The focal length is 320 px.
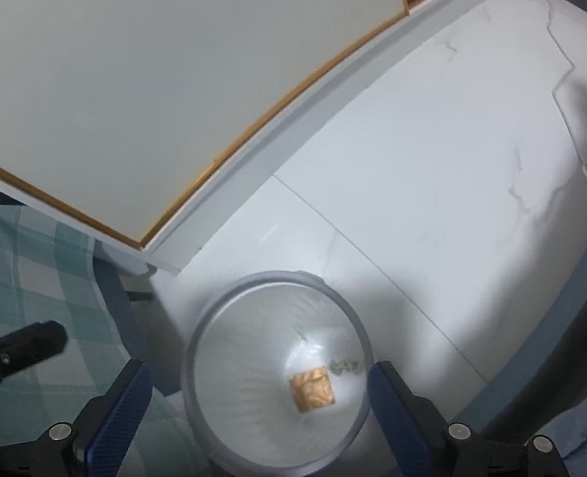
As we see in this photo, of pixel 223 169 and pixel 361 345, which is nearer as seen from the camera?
pixel 361 345

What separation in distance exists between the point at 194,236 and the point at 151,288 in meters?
0.18

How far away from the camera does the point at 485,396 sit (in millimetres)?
317

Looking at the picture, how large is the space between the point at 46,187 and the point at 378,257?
0.54 meters

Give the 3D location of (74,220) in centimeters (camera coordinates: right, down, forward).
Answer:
(-35.1, -3.8, 43.6)

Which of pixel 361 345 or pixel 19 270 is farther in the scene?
pixel 19 270

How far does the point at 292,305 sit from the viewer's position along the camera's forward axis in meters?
0.37

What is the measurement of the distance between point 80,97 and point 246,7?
27.9cm

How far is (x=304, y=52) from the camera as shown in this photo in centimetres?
52.9

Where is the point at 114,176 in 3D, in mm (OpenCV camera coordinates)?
(-280, -105, 451)

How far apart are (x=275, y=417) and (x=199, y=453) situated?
0.13 meters

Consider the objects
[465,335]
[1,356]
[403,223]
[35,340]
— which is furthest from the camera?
[403,223]

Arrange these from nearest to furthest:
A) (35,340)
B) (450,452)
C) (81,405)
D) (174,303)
(450,452) → (35,340) → (81,405) → (174,303)

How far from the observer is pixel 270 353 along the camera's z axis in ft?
1.46

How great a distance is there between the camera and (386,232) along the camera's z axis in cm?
54.4

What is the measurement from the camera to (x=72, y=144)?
0.37 meters

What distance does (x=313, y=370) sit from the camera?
18.34 inches

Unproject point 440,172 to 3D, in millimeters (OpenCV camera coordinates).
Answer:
(273, -126, 548)

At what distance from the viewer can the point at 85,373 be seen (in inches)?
11.70

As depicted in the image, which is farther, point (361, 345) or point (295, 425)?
point (295, 425)

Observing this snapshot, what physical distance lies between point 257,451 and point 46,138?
0.48 m

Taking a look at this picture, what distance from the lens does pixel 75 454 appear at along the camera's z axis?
0.172 ft

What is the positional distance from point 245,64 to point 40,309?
479mm
